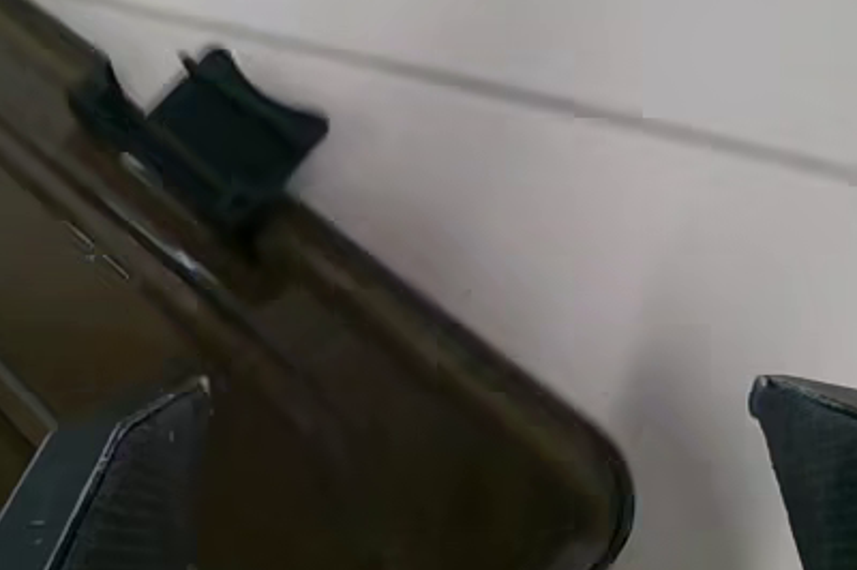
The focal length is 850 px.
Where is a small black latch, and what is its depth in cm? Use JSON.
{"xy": [223, 144], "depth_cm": 15.9}
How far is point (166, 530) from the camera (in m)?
0.08
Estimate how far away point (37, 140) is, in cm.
17.5
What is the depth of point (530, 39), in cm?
17.1
